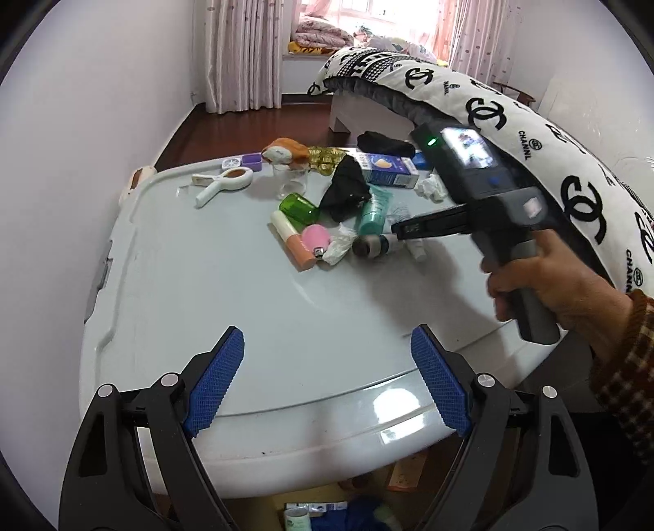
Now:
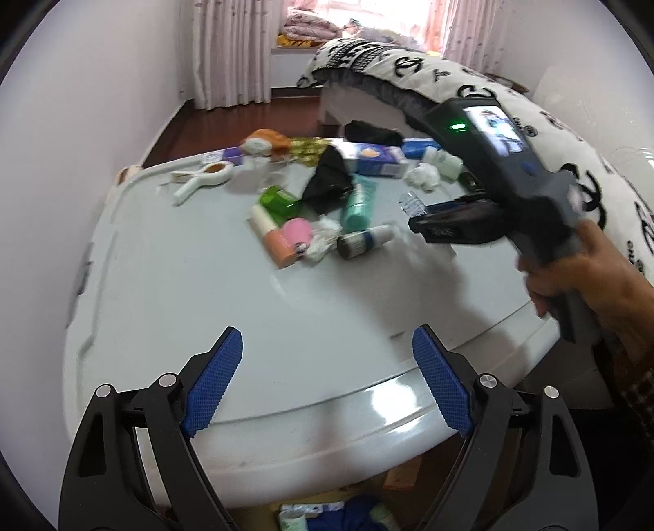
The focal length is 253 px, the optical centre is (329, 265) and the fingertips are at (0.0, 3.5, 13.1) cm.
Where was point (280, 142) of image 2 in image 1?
[299, 151]
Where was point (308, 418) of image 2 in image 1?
[308, 414]
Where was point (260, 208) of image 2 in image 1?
[280, 214]
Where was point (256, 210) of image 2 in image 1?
[276, 216]
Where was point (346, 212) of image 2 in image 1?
[361, 220]
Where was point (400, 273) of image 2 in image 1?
[413, 278]
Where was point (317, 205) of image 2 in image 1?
[334, 212]
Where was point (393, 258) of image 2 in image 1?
[406, 263]
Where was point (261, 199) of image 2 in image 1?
[281, 205]
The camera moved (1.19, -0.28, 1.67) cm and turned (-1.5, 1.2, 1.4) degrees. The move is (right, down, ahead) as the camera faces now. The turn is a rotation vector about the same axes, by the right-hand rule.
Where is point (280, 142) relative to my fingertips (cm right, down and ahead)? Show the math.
Match in image 1: (299, 151)
Lens distortion: too large to triangulate
Depth ≈ 27.0 cm
Right of the camera ≈ -5.8 cm
Down from the camera ≈ -14.6 cm
From the fingertips = (right, down, depth) - fingertips = (-5.8, -14.6, 27.0) - (0.0, 3.5, 13.1) = (-5.8, -18.1, 13.9) cm
Between the fingers? no
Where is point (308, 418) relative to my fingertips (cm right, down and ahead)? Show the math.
Match in image 1: (308, 414)
Lens distortion: too large to triangulate
Depth ≈ 15.6 cm
Right of the camera ≈ -1.5 cm
Down from the camera ≈ 10.9 cm
From the fingertips = (right, down, depth) - fingertips = (-1.5, 10.9, 15.6) - (0.0, 3.5, 13.1) = (-1.5, 7.4, 2.5) cm
Between the fingers? no
